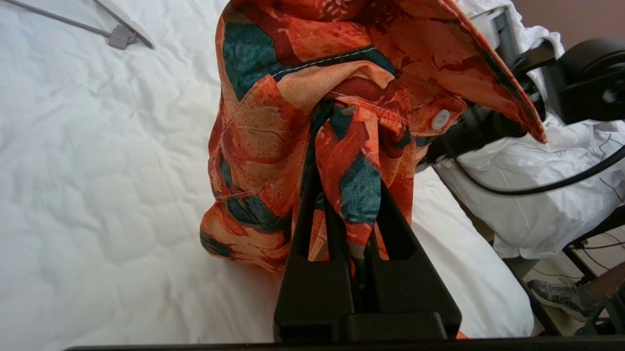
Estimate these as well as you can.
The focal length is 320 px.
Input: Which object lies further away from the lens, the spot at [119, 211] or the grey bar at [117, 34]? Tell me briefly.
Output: Looks like the grey bar at [117, 34].
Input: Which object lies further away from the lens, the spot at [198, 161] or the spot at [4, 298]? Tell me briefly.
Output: Looks like the spot at [198, 161].
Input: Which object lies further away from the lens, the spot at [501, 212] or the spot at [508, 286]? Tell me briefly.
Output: Looks like the spot at [501, 212].
